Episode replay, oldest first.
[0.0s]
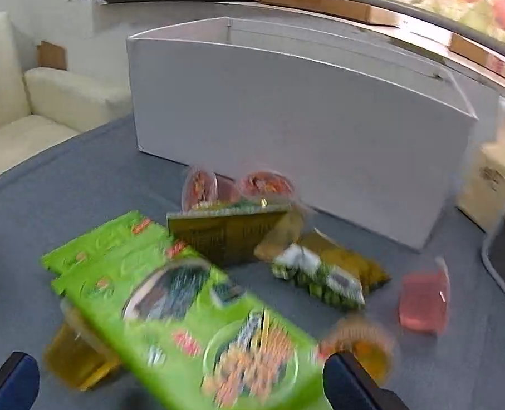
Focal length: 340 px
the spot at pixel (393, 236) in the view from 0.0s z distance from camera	259mm
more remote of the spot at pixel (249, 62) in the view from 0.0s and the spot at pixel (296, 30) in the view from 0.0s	the spot at pixel (296, 30) in the view from 0.0s
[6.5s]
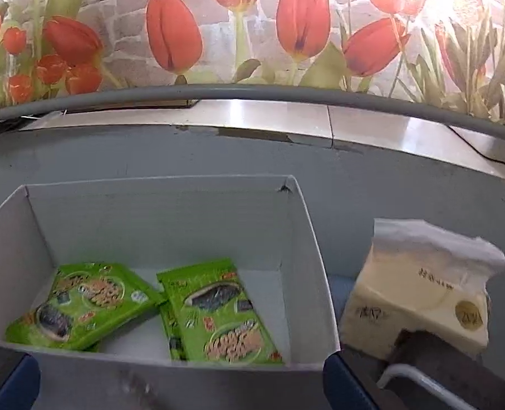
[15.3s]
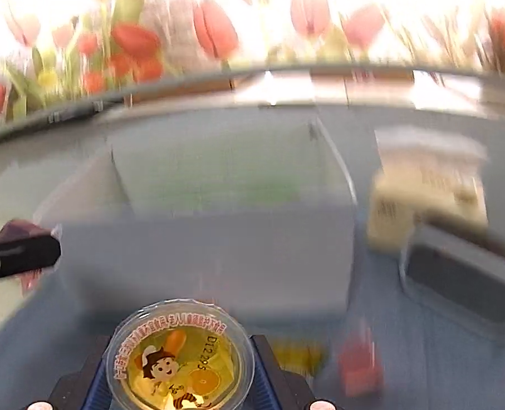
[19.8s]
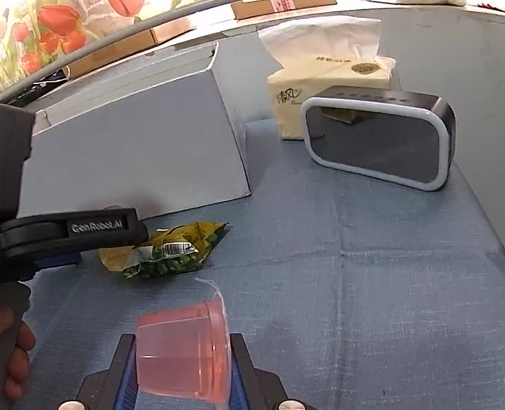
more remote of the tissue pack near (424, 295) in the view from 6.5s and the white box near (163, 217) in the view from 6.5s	the white box
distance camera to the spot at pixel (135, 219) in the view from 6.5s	338mm
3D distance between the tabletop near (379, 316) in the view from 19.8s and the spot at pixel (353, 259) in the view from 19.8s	49mm
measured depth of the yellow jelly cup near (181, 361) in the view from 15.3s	94mm
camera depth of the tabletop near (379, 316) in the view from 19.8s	180mm
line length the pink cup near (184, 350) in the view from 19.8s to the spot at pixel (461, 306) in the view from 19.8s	162mm
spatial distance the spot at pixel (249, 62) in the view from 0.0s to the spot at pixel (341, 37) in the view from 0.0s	207mm
